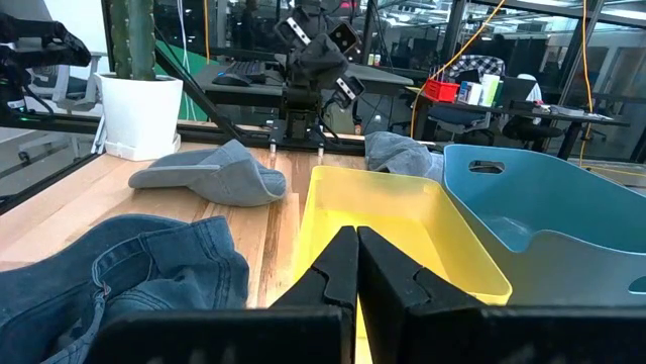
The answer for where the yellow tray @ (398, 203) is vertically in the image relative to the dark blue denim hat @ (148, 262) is up.
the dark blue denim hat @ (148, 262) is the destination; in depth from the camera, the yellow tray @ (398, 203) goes closer
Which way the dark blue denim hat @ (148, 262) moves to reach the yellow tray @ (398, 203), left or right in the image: right.
